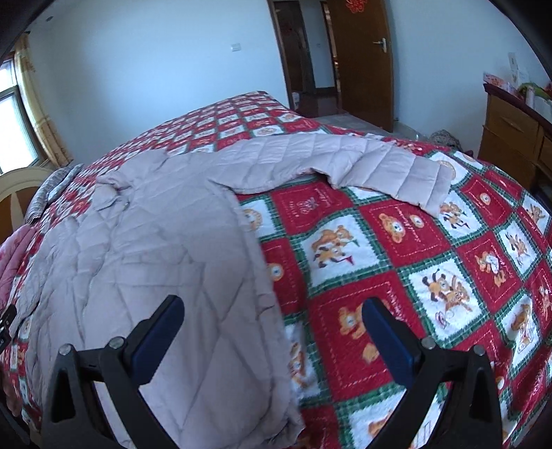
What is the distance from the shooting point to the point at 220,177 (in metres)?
0.345

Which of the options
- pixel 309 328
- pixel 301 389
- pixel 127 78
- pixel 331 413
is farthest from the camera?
pixel 127 78

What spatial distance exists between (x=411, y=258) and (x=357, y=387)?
0.449ft

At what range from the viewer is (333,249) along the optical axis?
0.213 meters

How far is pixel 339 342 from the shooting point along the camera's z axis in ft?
0.476

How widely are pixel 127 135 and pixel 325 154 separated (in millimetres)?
2438

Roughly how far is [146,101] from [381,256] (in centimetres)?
246.6

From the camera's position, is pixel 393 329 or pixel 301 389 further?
pixel 301 389

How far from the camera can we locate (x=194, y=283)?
0.201 metres

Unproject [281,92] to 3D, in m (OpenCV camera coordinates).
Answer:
(0.072, -1.473, 2.074)

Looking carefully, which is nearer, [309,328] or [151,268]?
[309,328]

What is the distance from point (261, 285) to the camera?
0.192 m

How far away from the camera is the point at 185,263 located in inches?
8.84

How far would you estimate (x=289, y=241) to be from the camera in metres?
0.261

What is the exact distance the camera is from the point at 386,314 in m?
0.085

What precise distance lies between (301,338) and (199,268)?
0.127m

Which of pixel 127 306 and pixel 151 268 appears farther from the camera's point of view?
pixel 151 268

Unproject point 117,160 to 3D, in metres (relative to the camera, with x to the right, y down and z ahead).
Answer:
(-0.801, -0.341, 0.838)

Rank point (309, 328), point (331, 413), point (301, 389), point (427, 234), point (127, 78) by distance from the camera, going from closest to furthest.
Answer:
point (331, 413)
point (301, 389)
point (309, 328)
point (427, 234)
point (127, 78)

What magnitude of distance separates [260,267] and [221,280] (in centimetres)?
4.0

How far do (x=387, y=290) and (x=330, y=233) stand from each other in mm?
90

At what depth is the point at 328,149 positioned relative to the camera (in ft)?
1.140

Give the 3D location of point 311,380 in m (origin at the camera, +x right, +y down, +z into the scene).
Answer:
(0.031, 0.127, 0.141)
